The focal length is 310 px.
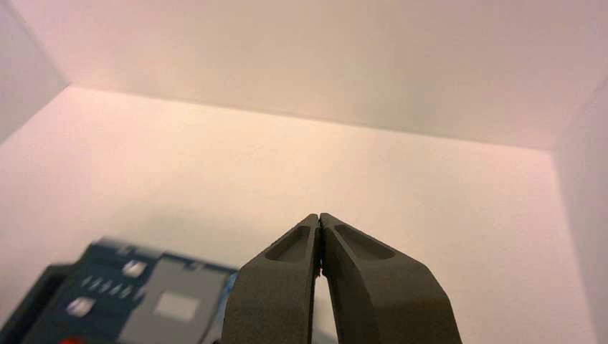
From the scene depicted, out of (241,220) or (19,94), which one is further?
(19,94)

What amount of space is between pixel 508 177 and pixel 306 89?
1.319 feet

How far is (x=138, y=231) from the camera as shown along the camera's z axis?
0.523 metres

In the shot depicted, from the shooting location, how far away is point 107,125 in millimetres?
691

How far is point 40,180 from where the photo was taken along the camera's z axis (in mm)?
607

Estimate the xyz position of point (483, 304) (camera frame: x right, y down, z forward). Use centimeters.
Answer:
(25.1, 18.6, 41.8)

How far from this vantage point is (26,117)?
71.0 cm

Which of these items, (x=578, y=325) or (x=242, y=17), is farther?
(x=242, y=17)

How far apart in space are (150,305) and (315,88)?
446mm

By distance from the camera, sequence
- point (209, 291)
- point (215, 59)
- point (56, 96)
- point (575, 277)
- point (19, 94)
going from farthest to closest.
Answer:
point (56, 96), point (19, 94), point (215, 59), point (575, 277), point (209, 291)

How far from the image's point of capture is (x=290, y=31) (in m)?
0.513

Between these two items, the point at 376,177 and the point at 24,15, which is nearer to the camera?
the point at 376,177

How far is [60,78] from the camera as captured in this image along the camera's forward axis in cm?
76.9

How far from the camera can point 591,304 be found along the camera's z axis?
40.7cm

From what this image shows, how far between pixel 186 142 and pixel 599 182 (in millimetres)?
704

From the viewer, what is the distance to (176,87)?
0.688 metres

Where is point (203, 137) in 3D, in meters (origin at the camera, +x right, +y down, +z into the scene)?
(-0.209, -0.068, 0.646)

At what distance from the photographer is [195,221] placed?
1.729 feet

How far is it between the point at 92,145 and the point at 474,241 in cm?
76.4

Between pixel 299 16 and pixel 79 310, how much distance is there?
0.511 metres

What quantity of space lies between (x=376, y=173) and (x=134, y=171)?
472 millimetres

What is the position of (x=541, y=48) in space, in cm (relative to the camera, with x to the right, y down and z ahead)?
(34.4, -17.6, 43.4)

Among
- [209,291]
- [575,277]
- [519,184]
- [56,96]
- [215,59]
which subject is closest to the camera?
[209,291]
